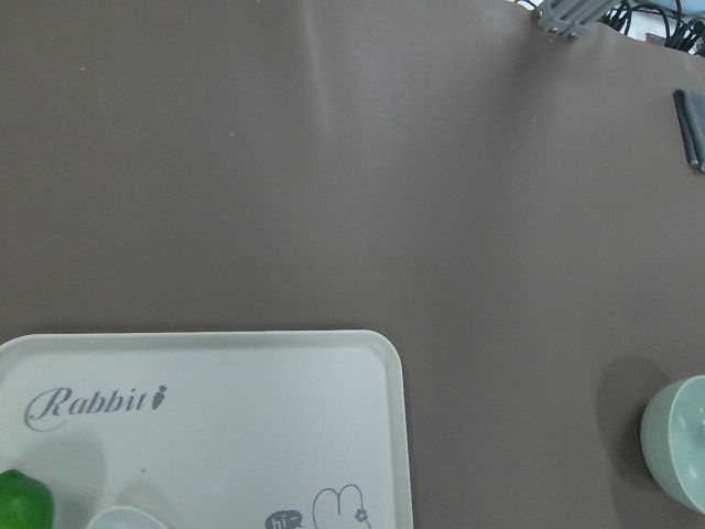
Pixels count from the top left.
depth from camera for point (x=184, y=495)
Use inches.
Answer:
About 14.2 inches from the camera.
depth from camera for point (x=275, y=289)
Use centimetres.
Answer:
About 42.4 centimetres from the camera.
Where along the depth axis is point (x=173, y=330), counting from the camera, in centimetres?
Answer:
That's 38.5 centimetres.
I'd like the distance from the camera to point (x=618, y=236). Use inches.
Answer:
About 24.1 inches from the camera.
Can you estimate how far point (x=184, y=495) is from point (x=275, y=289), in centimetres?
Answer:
Roughly 16.6 centimetres.
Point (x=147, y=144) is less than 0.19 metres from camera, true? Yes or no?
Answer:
no
